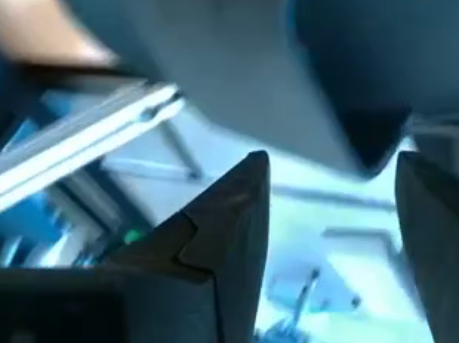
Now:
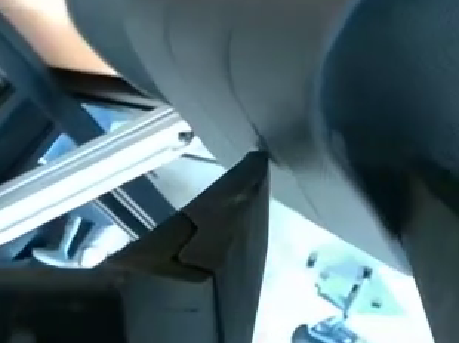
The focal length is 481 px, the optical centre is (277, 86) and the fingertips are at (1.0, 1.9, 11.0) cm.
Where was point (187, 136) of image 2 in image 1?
[152, 111]
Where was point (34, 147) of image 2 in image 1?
out of view
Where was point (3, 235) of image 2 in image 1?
out of view
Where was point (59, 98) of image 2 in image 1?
[20, 88]
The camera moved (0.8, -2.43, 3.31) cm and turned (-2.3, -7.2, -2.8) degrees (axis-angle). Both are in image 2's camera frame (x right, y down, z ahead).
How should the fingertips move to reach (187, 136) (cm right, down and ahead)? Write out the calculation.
Same point in image 1: (152, 111)
Lens distortion: small
With the camera's turn undone = (152, 111) rotated by (2.3, 7.2, 2.8) degrees = (214, 87)
Disparity in y = 87 - 136 = -49 px
Pixels from centre = 87 - 86 = 1 px
Depth = (focal length * move down - pixels from centre * move ahead) / disparity = (481 * (-2.43) - 1 * 3.31) / (-49) = (-1168.83 - 3.31) / (-49) = -1172.14 / (-49) = 23.9 cm
Right of the camera = (x - centre x) * depth / focal length = (187 - 277) * 23.9 / 481 = -4.5 cm
Down from the camera = (y - centre y) * depth / focal length = (136 - 86) * 23.9 / 481 = 2.5 cm
From the fingertips = (right, down, depth) - fingertips = (-4.5, 2.5, 23.9) - (1.0, 1.9, 11.0) = (-5.5, 0.6, 12.9) cm
Between the fingers? no
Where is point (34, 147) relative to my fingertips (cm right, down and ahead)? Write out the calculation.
Same point in image 1: out of view, so can't triangulate
Depth ~ 27.4 cm
Right of the camera = (x - centre x) * depth / focal length = (34 - 277) * 27.4 / 481 = -13.8 cm
Down from the camera = (y - centre y) * depth / focal length = (147 - 86) * 27.4 / 481 = 3.5 cm
From the fingertips = (right, down, depth) - fingertips = (-13.8, 3.5, 27.4) - (1.0, 1.9, 11.0) = (-14.8, 1.6, 16.4) cm
Between the fingers? no
